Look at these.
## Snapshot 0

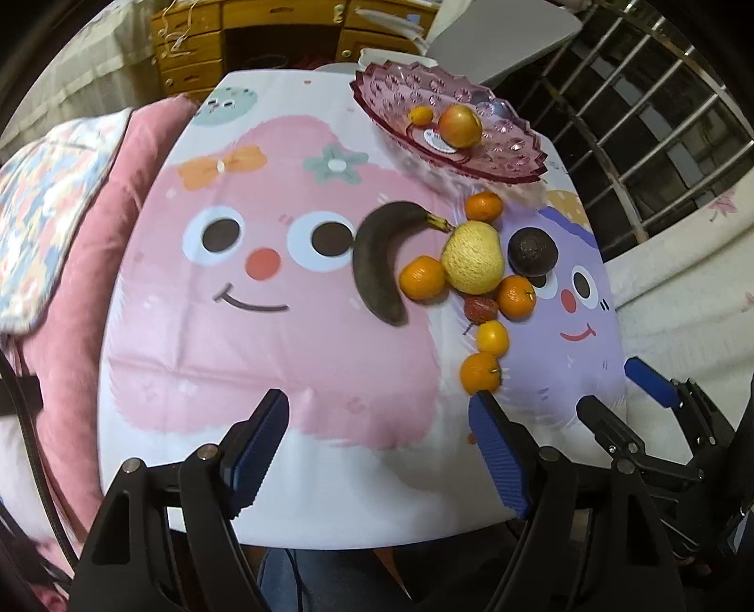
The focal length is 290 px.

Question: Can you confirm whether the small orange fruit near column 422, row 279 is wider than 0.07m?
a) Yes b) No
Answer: b) No

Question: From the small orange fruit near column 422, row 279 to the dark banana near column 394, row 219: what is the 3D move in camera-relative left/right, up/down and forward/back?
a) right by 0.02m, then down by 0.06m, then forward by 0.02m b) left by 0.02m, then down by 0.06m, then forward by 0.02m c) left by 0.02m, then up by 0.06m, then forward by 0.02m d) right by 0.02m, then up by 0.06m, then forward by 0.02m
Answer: c) left by 0.02m, then up by 0.06m, then forward by 0.02m

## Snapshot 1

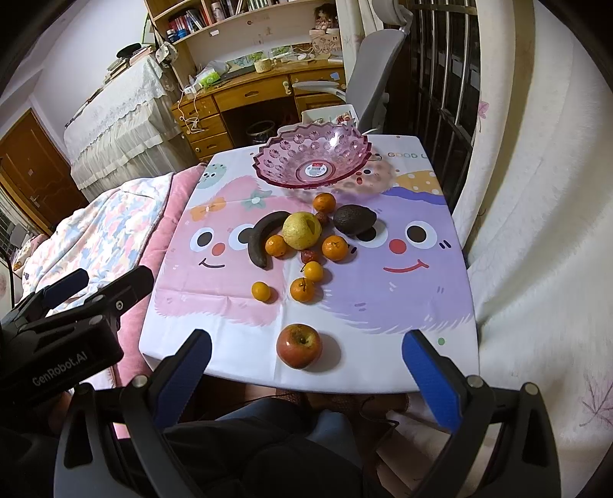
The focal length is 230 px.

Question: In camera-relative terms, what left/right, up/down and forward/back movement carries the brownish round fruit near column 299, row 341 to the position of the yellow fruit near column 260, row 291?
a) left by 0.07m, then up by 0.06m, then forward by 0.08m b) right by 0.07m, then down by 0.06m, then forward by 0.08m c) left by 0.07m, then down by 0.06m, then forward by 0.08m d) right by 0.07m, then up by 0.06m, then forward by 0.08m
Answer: a) left by 0.07m, then up by 0.06m, then forward by 0.08m

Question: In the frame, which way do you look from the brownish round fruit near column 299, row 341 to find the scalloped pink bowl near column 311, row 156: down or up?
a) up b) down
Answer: a) up

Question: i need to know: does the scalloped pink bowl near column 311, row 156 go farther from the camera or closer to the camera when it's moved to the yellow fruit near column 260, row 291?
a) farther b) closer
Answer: b) closer

